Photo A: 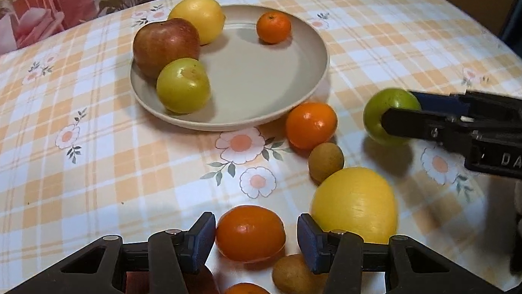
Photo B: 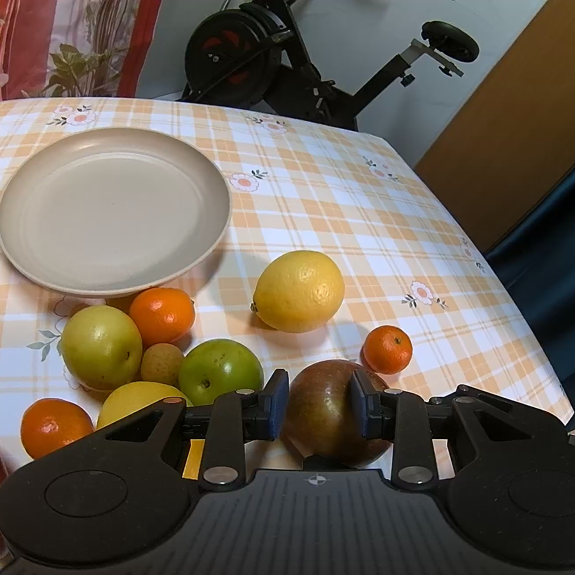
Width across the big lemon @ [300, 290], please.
61 millimeters.

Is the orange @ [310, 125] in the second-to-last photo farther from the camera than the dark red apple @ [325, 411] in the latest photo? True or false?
True.

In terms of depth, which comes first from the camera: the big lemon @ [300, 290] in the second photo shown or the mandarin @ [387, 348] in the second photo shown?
The big lemon.

